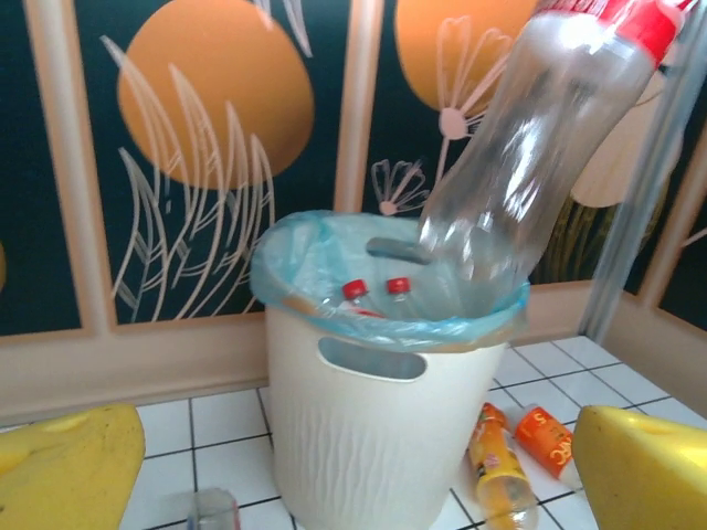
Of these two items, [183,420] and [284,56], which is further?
[183,420]

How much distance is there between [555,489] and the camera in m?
0.56

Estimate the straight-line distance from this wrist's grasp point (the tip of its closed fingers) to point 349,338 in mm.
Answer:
238

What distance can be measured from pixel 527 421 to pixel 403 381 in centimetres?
34.0

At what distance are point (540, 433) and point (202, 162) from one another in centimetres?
57.0

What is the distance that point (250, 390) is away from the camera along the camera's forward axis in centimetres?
67.6

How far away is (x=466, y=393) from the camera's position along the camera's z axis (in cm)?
38.3

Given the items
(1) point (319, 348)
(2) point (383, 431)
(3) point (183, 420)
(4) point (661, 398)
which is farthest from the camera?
(4) point (661, 398)

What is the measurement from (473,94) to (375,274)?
0.32 meters

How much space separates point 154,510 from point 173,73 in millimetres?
500

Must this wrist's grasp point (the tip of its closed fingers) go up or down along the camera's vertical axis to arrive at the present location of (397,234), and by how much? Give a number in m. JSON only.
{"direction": "up", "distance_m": 0.077}

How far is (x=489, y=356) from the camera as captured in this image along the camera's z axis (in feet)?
1.22

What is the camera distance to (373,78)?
0.59 meters

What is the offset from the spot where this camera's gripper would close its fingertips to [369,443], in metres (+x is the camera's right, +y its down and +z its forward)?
(0.015, 0.122, 0.293)

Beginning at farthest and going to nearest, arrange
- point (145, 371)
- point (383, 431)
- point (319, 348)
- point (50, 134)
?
point (145, 371), point (50, 134), point (383, 431), point (319, 348)

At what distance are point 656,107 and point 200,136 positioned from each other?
0.80 metres

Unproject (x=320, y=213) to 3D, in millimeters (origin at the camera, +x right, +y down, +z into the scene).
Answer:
(-37, -65, 527)

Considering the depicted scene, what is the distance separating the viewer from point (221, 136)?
1.819ft

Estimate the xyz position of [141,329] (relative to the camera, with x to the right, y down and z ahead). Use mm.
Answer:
(-300, 89, 623)

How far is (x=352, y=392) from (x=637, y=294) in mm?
783

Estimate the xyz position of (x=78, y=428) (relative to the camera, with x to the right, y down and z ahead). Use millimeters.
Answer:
(-49, 29, 78)

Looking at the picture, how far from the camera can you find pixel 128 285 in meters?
0.59

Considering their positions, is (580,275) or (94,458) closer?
(94,458)

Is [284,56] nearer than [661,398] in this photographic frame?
Yes

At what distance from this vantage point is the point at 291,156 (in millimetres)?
596

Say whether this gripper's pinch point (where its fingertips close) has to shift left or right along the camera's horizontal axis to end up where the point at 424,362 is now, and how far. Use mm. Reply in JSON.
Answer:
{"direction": "right", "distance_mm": 56}

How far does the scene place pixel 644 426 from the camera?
3.11 inches
